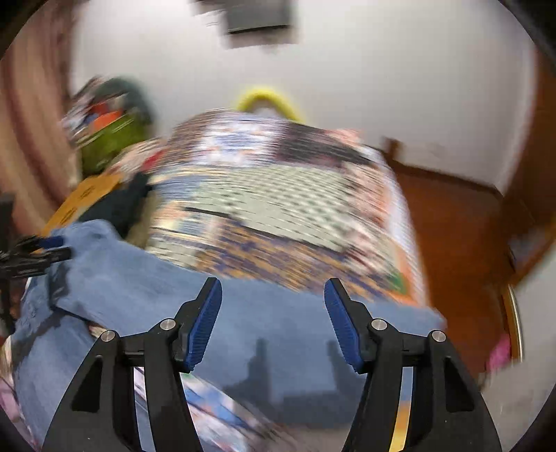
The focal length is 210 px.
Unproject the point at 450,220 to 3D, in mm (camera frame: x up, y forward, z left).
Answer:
(72, 1010, -1131)

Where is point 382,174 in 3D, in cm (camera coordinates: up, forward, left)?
(13.3, 43.4, -25.4)

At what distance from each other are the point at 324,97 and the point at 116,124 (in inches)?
57.04

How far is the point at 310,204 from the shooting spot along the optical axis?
37.1cm

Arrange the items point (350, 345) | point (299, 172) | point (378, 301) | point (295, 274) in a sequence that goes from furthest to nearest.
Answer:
point (299, 172), point (295, 274), point (378, 301), point (350, 345)

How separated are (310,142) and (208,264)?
1.258 feet

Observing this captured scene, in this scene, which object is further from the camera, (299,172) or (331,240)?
(299,172)

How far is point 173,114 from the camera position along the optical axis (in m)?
1.345

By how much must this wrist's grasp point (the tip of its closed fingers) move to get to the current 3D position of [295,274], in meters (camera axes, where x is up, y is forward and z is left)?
(-0.021, 0.158, -0.032)

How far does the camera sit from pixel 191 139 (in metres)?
0.562

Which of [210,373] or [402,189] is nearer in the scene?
[210,373]

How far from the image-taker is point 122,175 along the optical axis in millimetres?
703

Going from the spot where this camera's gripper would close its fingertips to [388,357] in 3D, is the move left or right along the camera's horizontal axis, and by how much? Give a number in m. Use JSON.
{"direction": "right", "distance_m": 0.038}

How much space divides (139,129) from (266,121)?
1.375 meters

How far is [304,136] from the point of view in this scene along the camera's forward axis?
51.9 cm

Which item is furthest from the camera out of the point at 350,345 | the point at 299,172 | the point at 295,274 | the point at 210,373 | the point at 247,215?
the point at 299,172

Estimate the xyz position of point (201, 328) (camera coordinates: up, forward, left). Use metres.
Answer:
(-0.039, 0.079, 0.029)

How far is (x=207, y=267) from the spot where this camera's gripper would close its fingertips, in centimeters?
18.8

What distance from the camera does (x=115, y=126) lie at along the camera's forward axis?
1.104m

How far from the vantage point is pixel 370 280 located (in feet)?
0.861

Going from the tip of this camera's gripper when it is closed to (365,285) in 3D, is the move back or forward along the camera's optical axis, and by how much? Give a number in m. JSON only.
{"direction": "forward", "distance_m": 0.130}

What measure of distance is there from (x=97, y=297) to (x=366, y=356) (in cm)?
30.1

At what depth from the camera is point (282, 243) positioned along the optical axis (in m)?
0.323

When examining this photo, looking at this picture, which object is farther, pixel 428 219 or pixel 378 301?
pixel 428 219

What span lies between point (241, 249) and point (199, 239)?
0.074m

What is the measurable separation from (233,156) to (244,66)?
98.7cm

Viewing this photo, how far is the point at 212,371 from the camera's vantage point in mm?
180
